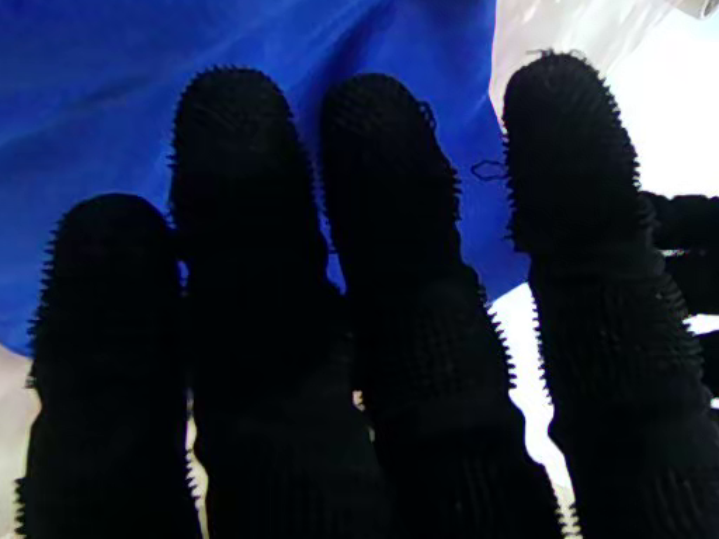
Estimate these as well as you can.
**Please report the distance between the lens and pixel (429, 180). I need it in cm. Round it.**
10 centimetres.

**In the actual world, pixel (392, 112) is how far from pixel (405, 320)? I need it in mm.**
29 millimetres.

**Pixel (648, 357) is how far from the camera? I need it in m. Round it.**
0.09 metres.

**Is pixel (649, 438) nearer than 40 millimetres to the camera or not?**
Nope.

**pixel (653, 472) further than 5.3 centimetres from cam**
Yep.

